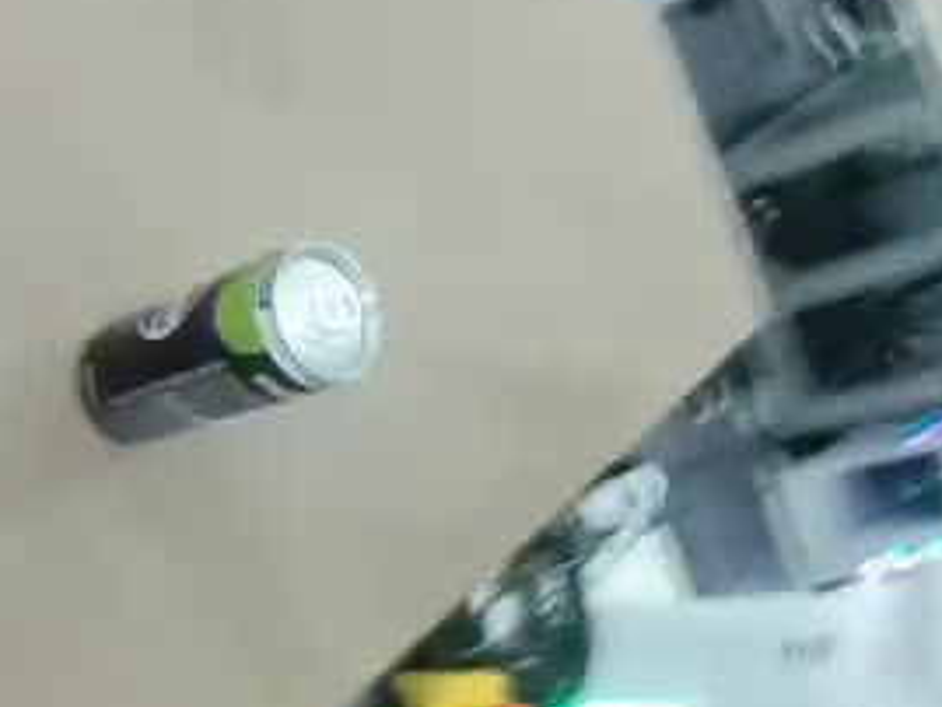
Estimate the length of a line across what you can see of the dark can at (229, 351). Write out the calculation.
Physical size ≈ 5.3 cm
Edges: (207, 284), (249, 411)
Size in pixels = √((249 − 207)² + (411 − 284)²) = 134 px
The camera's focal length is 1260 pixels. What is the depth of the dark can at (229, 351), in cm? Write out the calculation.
Depth = focal length × physical size / size in pixels = 1260 × 5.3 / 134 = 49.8 cm
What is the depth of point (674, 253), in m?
0.941
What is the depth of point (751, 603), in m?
0.901
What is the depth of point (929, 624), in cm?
74.2
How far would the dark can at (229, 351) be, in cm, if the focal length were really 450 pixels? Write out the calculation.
Depth = focal length × physical size / size in pixels = 450 × 5.3 / 134 = 17.8 cm
